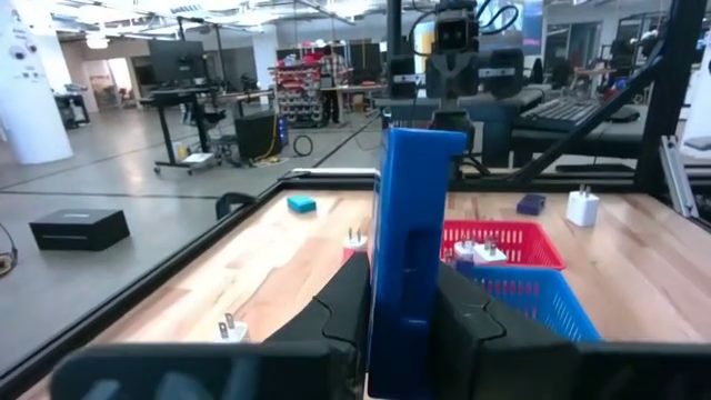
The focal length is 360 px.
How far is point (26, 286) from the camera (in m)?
2.059
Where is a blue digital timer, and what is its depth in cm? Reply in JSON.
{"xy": [413, 232], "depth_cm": 7.5}
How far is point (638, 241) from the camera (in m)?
0.494
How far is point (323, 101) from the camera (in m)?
4.949
